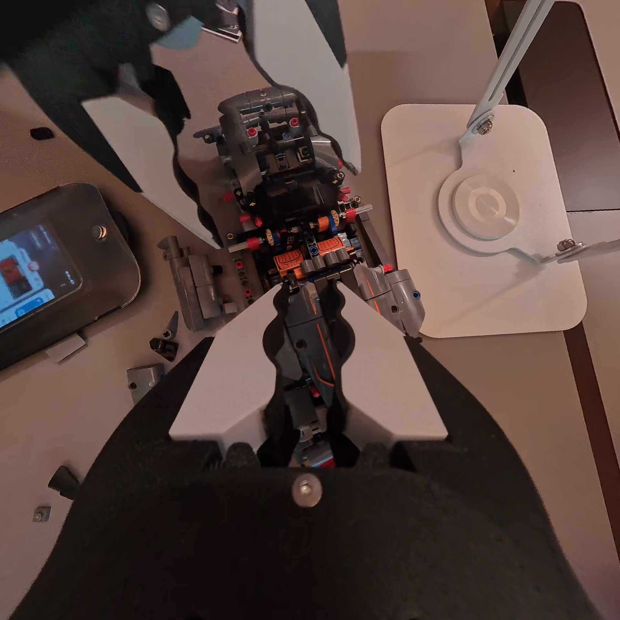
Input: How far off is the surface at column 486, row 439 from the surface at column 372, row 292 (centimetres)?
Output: 10.5 cm
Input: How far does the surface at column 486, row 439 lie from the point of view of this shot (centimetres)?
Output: 6.2 cm
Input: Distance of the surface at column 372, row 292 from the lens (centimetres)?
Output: 15.9 cm
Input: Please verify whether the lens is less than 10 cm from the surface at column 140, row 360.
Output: no
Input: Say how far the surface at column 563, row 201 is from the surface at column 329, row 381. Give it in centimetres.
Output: 29.2 cm
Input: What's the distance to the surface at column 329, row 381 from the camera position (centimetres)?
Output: 15.6 cm
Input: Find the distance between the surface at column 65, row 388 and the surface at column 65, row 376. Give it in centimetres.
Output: 0.9 cm
